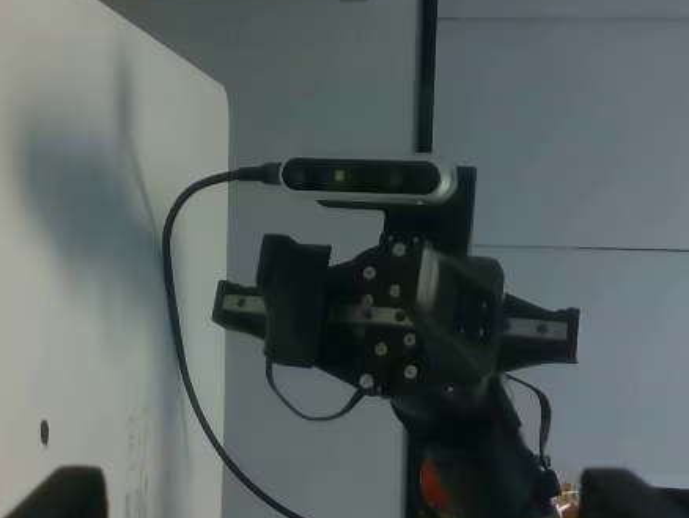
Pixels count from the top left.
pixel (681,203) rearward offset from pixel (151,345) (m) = 0.71
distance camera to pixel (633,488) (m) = 0.11
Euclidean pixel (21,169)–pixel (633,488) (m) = 0.41
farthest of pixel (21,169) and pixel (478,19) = pixel (478,19)
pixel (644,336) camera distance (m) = 1.45
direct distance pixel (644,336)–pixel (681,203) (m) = 0.21
